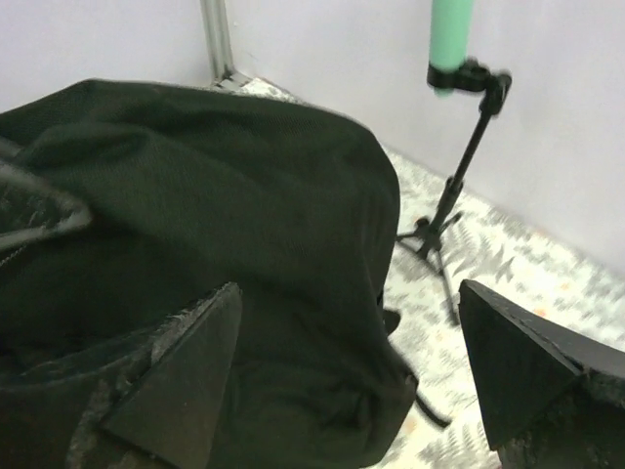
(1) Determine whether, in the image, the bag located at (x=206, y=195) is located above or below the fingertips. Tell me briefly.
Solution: In the image, the bag located at (x=206, y=195) is above the fingertips.
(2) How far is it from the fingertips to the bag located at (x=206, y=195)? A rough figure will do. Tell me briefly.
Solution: The gap between the jaw tips and the bag located at (x=206, y=195) is about 6 centimeters.
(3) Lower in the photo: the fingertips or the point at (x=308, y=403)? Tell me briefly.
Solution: The point at (x=308, y=403) is lower in the photo.
